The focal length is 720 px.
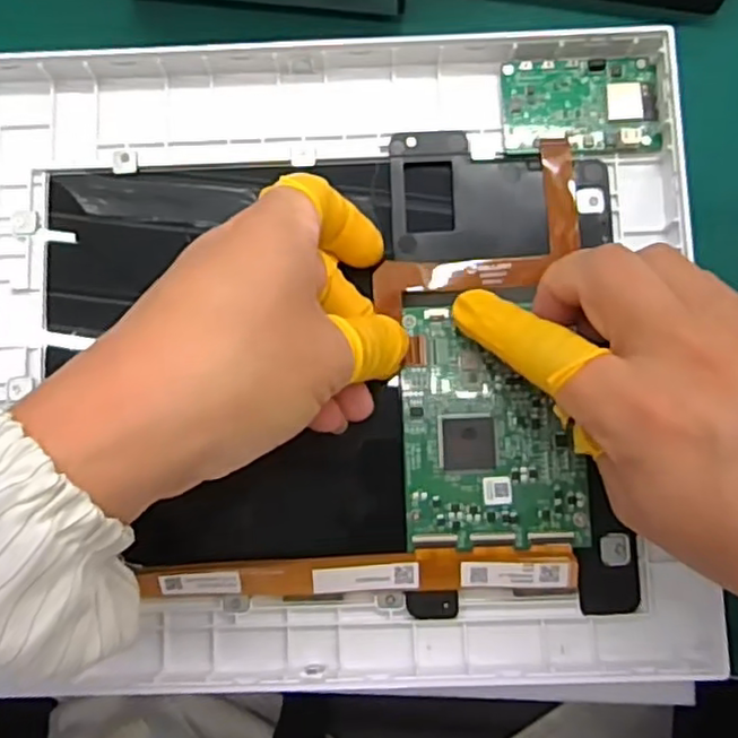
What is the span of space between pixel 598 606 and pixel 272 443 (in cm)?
14.8

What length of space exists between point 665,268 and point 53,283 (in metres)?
0.235

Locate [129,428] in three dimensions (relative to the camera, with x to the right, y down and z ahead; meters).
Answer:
(-0.059, 0.015, 0.175)

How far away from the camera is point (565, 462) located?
27.5 centimetres

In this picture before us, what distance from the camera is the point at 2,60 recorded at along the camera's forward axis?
0.295 m

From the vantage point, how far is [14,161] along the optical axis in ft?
0.986

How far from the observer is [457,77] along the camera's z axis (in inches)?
11.92

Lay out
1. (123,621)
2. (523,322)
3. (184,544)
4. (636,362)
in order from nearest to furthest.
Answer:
(123,621) < (636,362) < (523,322) < (184,544)

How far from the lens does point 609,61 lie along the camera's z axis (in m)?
0.299

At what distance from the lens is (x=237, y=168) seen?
0.301 m

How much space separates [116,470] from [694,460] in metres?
0.159

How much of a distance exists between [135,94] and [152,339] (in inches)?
6.57

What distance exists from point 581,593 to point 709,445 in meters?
0.095

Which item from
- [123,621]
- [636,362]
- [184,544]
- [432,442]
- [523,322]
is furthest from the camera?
[184,544]

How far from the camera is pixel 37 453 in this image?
0.168 metres

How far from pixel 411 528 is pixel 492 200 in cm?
13.6

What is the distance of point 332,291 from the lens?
0.270 metres

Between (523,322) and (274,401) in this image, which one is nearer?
(274,401)

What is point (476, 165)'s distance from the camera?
0.966 feet

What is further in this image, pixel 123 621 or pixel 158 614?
pixel 158 614

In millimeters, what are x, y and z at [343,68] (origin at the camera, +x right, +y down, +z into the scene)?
(-11, -126, 301)

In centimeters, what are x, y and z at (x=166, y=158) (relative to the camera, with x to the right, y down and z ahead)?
(-8.5, -8.8, 30.1)

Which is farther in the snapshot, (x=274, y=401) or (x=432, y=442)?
(x=432, y=442)
